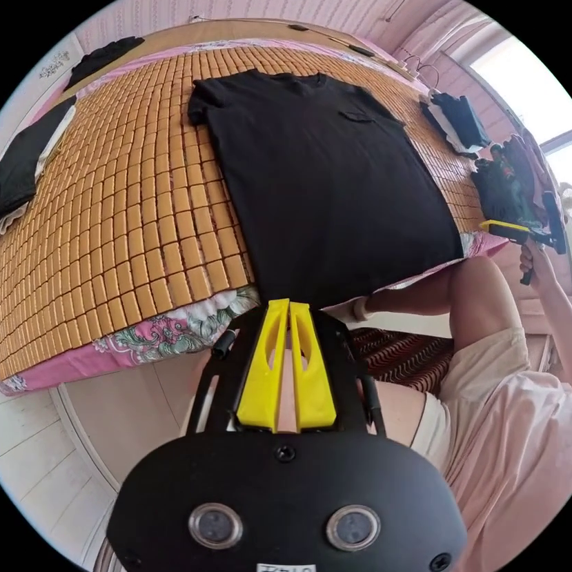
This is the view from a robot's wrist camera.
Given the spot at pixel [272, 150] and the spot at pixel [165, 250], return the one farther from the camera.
spot at pixel [272, 150]
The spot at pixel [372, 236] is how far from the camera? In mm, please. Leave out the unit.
309
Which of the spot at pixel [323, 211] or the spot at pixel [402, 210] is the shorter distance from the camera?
spot at pixel [323, 211]
